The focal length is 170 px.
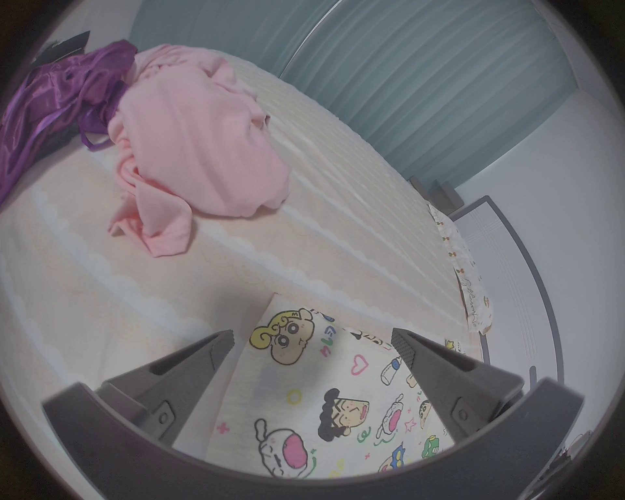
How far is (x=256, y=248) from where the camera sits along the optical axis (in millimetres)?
149

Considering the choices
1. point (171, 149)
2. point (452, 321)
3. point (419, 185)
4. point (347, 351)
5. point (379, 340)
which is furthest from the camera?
point (419, 185)

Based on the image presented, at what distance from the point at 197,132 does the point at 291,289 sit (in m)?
0.147

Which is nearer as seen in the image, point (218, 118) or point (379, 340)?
point (218, 118)

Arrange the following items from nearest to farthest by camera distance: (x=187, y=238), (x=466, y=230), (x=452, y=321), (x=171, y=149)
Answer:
1. (x=171, y=149)
2. (x=187, y=238)
3. (x=452, y=321)
4. (x=466, y=230)

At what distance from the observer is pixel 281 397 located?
91 millimetres

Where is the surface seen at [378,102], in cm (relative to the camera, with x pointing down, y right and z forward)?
(-96.2, 43.9, 83.5)

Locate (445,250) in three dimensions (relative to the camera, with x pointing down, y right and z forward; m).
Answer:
(0.003, 0.642, 0.678)

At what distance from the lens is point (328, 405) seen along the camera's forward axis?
10.5 centimetres

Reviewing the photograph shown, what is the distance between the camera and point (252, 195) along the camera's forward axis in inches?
5.25

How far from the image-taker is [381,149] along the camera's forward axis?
1.097 m

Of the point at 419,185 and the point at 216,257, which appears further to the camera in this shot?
the point at 419,185

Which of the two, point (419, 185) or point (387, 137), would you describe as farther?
point (419, 185)

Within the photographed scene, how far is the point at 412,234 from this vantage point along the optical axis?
0.452 meters

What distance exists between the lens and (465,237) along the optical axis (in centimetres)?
94.6

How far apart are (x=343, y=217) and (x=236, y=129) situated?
192 millimetres

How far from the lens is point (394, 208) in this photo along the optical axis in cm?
45.7

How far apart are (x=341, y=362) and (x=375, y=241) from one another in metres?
0.210

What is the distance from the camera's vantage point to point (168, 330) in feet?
0.269

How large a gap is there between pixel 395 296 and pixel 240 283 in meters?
0.225

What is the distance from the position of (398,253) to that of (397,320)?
149mm

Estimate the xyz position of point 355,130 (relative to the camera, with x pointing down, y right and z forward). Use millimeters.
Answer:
(-838, 312, 1012)

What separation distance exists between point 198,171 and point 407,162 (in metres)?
1.499
